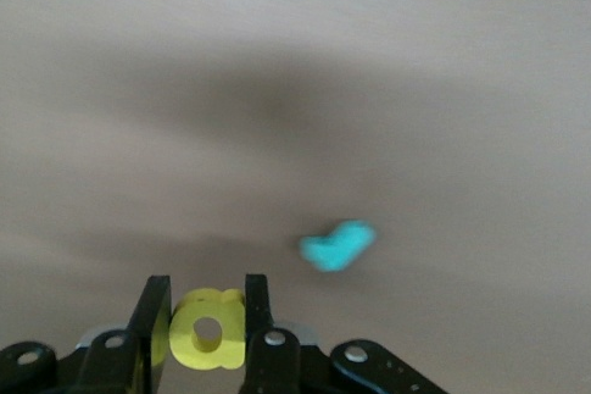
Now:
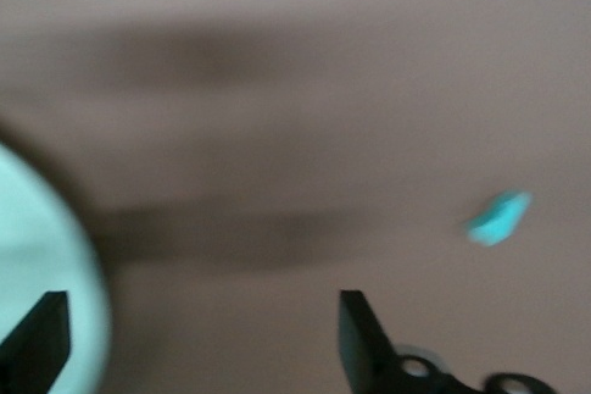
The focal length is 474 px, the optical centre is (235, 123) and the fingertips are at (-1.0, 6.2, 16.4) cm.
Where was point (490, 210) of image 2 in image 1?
[333, 233]
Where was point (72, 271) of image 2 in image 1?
out of view
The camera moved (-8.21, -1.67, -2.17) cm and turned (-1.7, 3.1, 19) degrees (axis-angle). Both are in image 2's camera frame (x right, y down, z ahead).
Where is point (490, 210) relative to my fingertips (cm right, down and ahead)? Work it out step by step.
Same point in image 1: (333, 233)
Lens distortion: small
Corrected for the turn = (333, 233) rotated by (1.7, -3.1, -19) degrees = (334, 184)
Disparity in x = 334 - 490 = -156 px
Pixels from centre = 334 - 235 = 99 px
Depth = (focal length × move right - pixels from centre × move ahead) / disparity = (474 × (-8.21) - 99 × (-2.17)) / (-156) = (-3891.54 - (-214.83)) / (-156) = -3676.71 / (-156) = 23.6 cm
Right of the camera = (x - centre x) × depth / focal length = (490 - 235) × 23.6 / 474 = 12.7 cm
Down from the camera = (y - centre y) × depth / focal length = (210 - 123) × 23.6 / 474 = 4.3 cm
Offset = (right, down, depth) - fingertips = (12.7, 4.3, 23.6) - (-1.0, 6.2, 16.4) = (13.7, -1.9, 7.2) cm
Between the fingers? no
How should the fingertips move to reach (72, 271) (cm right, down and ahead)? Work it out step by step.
Same point in image 1: out of view, so can't triangulate
Depth by eye ≈ 20.0 cm
Right of the camera = (x - centre x) × depth / focal length = (72 - 235) × 20.0 / 474 = -6.9 cm
Down from the camera = (y - centre y) × depth / focal length = (271 - 123) × 20.0 / 474 = 6.2 cm
Offset = (right, down, depth) - fingertips = (-6.9, 6.2, 20.0) - (-1.0, 6.2, 16.4) = (-5.9, 0.0, 3.6) cm
Between the fingers? no
